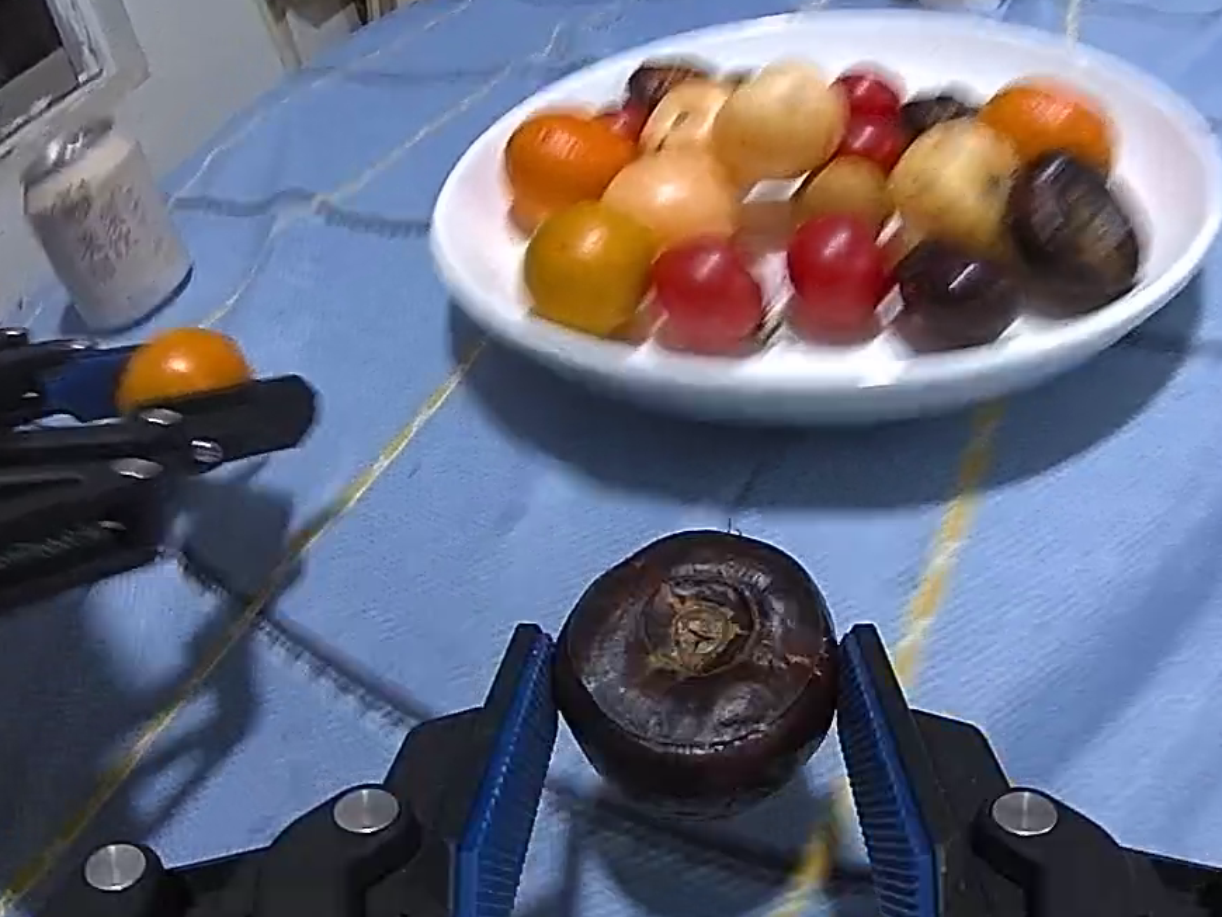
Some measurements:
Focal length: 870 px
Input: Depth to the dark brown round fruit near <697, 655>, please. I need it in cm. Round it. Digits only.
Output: 12
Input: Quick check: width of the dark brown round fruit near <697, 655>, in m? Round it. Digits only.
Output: 0.04
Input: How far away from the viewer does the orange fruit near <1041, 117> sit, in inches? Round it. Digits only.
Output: 9
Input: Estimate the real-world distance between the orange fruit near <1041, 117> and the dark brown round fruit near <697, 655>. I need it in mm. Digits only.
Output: 203
